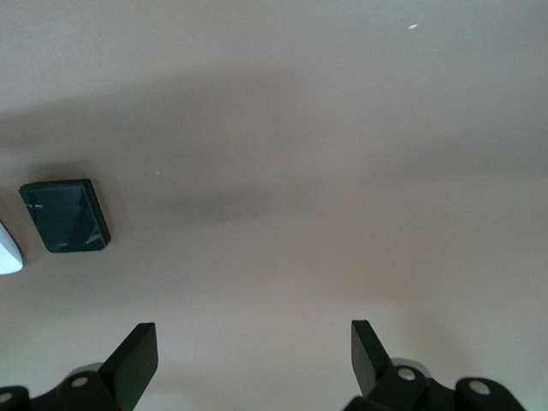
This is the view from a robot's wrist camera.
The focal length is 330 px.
Operator: How far is the phone from my fingertips? Roughly is fine. Reply in plain English.
Robot: Distance is 29 centimetres.
